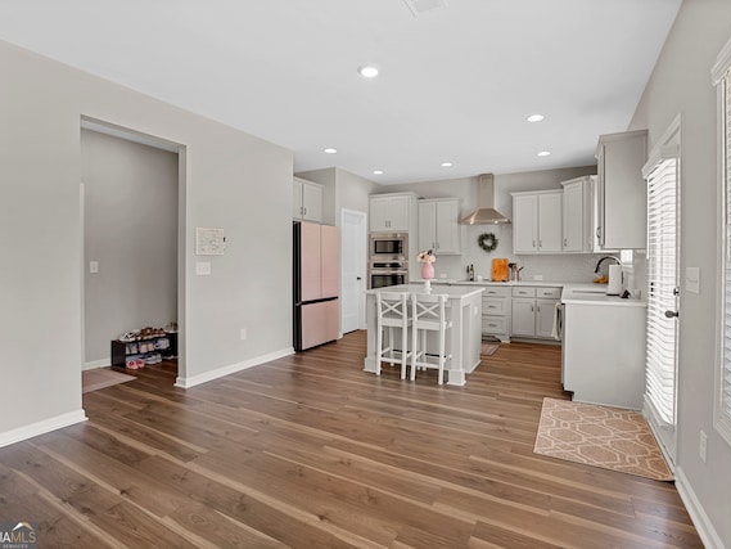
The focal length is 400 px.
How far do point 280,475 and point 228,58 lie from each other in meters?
2.80

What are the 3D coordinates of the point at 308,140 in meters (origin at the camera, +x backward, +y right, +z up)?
(-4.77, -0.67, 1.59)

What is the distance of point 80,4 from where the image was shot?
7.49 ft

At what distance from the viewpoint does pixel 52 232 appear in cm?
286

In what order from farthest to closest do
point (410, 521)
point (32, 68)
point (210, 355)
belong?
point (210, 355), point (32, 68), point (410, 521)

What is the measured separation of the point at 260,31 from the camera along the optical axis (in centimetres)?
254

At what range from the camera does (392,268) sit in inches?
278

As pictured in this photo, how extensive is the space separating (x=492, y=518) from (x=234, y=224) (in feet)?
11.7

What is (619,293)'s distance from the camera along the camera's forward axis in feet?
13.1

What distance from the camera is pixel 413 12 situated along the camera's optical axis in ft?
7.60

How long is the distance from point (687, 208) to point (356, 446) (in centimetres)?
233

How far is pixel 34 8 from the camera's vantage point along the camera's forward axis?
232cm

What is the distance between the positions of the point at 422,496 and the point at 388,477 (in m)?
0.25

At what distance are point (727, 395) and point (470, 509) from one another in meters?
1.20

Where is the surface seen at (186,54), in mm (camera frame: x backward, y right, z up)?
(-2831, -1256, 1547)

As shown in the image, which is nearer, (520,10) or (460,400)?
(520,10)

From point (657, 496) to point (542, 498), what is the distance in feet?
1.99

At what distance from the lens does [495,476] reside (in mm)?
2268

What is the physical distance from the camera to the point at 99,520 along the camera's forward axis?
191 cm

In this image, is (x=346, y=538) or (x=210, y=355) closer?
(x=346, y=538)

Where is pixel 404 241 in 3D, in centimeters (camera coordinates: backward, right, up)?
(-689, 67, 57)

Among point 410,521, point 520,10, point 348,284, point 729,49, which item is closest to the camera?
point 729,49

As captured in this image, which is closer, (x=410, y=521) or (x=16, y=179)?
(x=410, y=521)
